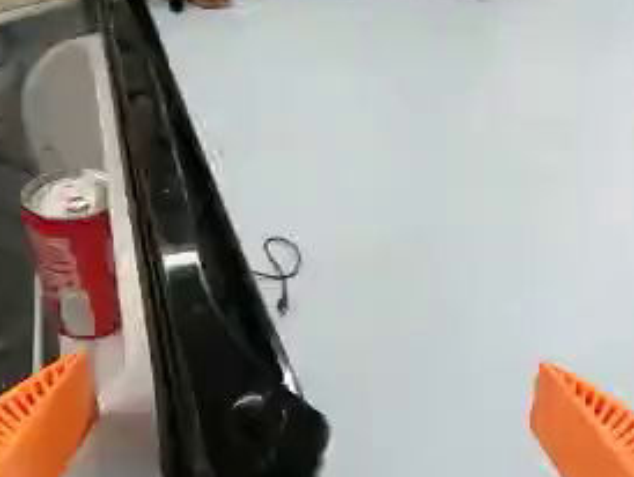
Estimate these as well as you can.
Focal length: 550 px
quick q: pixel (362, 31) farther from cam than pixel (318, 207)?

yep

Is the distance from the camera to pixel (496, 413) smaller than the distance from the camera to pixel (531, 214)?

yep

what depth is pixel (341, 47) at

288 centimeters

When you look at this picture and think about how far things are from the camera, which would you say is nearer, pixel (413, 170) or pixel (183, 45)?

pixel (413, 170)

